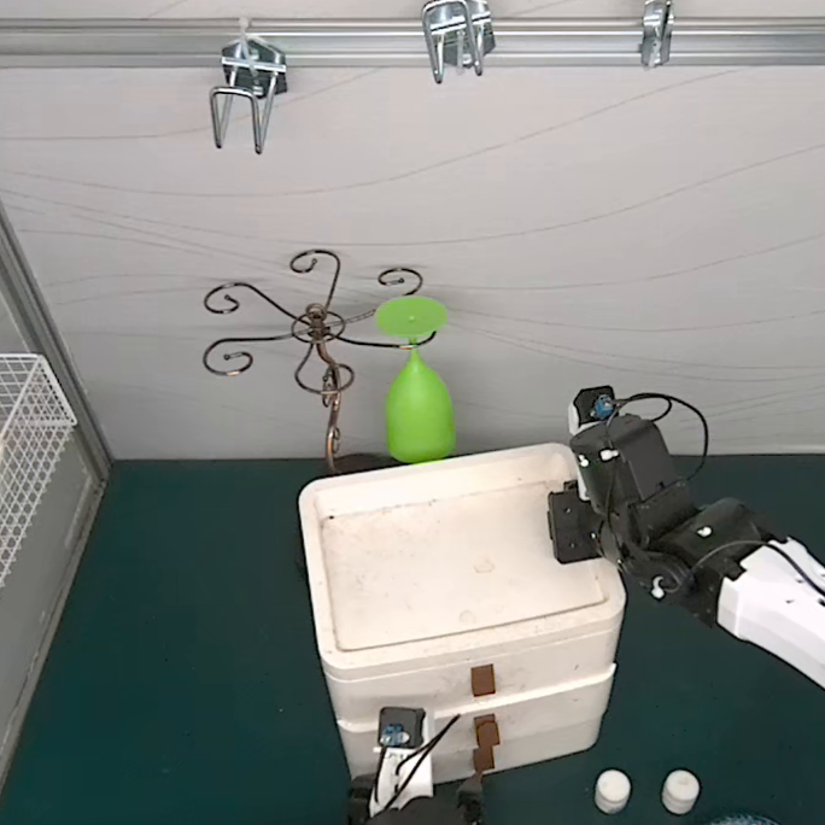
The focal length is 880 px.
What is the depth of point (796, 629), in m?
0.555
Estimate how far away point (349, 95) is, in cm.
87.7
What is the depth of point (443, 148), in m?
0.941
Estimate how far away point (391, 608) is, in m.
0.788
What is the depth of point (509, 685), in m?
0.800
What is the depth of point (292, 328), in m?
0.928
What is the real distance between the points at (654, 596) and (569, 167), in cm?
55.3
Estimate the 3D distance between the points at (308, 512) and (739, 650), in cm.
41.8
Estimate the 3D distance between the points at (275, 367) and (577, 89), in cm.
41.0
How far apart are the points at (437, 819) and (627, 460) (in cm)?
28.6
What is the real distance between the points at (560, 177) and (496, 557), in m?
0.428
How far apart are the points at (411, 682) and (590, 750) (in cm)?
28.6
